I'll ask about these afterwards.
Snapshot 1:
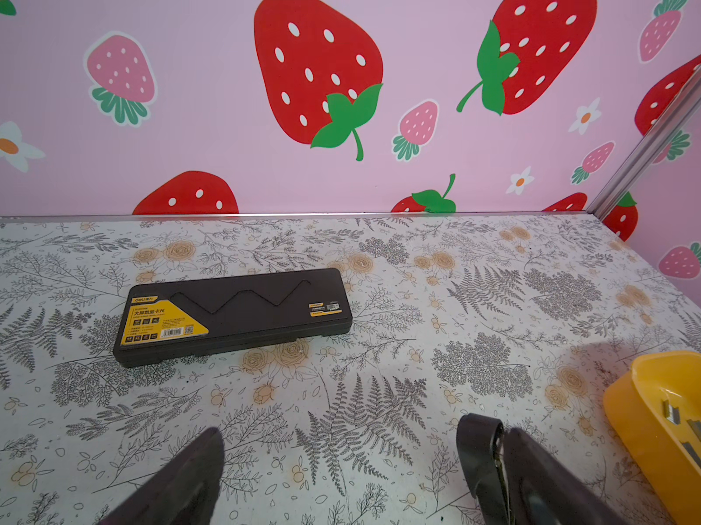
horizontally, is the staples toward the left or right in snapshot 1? right
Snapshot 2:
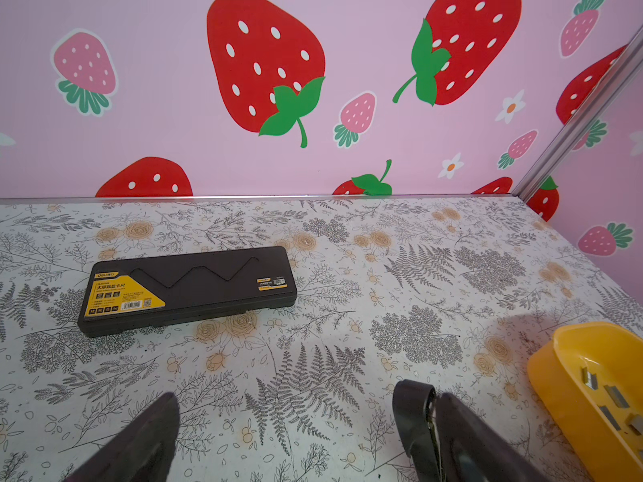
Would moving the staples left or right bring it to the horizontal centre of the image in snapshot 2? left
